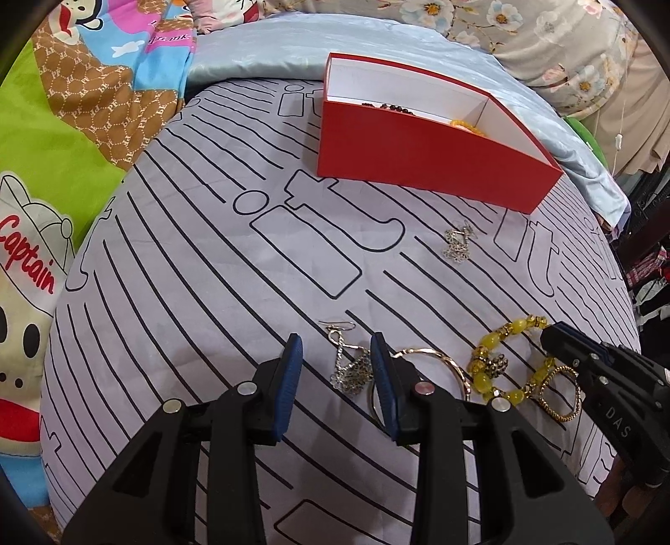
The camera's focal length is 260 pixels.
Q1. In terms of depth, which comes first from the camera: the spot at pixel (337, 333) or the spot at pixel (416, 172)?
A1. spot at pixel (337, 333)

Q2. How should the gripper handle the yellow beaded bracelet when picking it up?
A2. Grip it gently by a few beads and lift it slowly so it doesn't snag on the items beside it.

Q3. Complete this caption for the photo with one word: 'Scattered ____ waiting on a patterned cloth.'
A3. Jewelry

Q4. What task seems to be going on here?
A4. Sorting jewelry into a box

